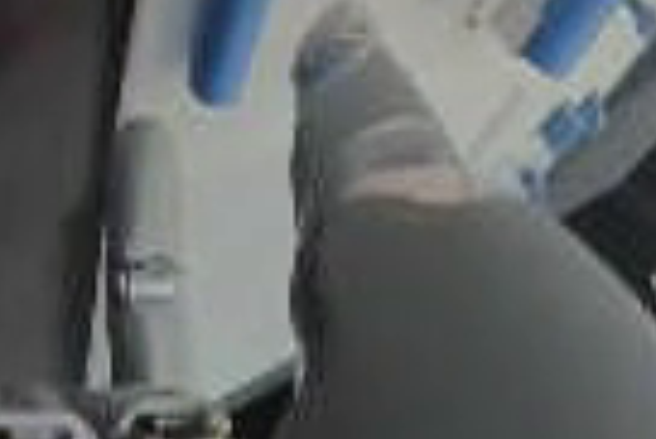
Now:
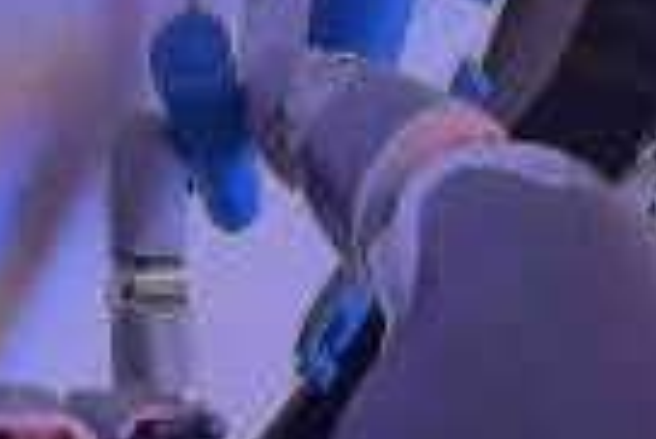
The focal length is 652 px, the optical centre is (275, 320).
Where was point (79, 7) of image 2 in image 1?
out of view
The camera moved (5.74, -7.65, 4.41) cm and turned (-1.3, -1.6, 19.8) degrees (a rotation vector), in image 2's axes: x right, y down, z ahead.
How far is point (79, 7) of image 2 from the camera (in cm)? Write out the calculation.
In image 1: out of view, so can't triangulate
Depth ≈ 11.2 cm
